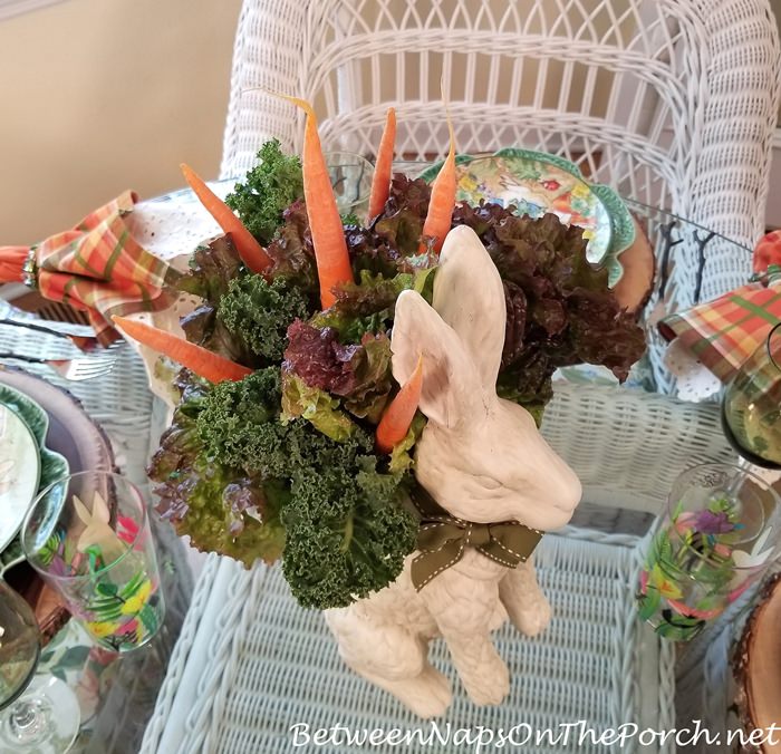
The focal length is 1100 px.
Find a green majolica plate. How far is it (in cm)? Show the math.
Position in the image: (548, 195)
Edge pixels: (436, 164), (633, 235)
Apparent size = √((633 - 436)² + (235 - 164)²) = 209 px
Physical size ≈ 30.4 cm
Depth = focal length · physical size / apparent size = 1100 · 30.4 / 209 = 160.0 cm
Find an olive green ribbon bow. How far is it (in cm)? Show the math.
Position in the image: (462, 537)
Edge pixels: (417, 539), (537, 542)
Apparent size = √((537 - 417)² + (542 - 539)²) = 120 px
Physical size ≈ 9.9 cm
Depth = focal length · physical size / apparent size = 1100 · 9.9 / 120 = 90.8 cm
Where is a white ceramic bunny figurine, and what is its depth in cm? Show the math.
Position in the image: (463, 484)
Edge pixels: (443, 712), (476, 237)
Apparent size = √((476 - 443)² + (712 - 237)²) = 476 px
Physical size ≈ 37.2 cm
Depth = focal length · physical size / apparent size = 1100 · 37.2 / 476 = 86.0 cm
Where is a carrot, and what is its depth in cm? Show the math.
Position in the image: (322, 211)
Edge pixels: (302, 99), (334, 300)
Apparent size = √((334 - 302)² + (300 - 99)²) = 204 px
Physical size ≈ 15.2 cm
Depth = focal length · physical size / apparent size = 1100 · 15.2 / 204 = 82.0 cm
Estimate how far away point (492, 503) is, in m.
0.868
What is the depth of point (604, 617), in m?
1.317
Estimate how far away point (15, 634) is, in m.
1.069
